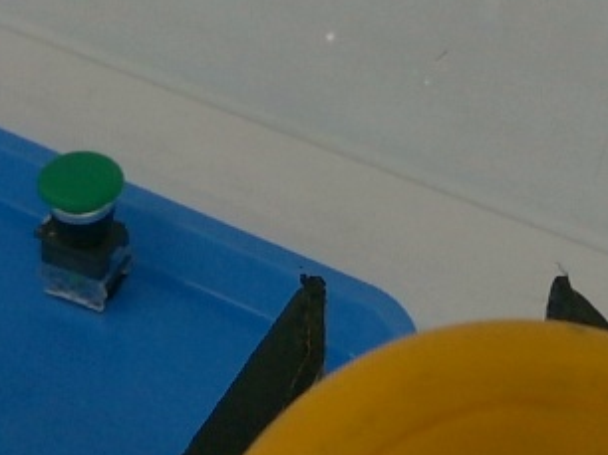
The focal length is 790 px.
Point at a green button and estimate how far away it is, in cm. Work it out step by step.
Pixel: (80, 181)
Edges: (38, 182), (122, 182)
Size in pixels = 122 - 38 = 84 px
Physical size ≈ 3.6 cm
Distance from the camera = focal length * physical size / size in pixels = 790 * 3.6 / 84 = 33.9 cm
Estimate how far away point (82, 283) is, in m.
0.38
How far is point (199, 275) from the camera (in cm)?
41.0
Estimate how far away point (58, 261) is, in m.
0.37
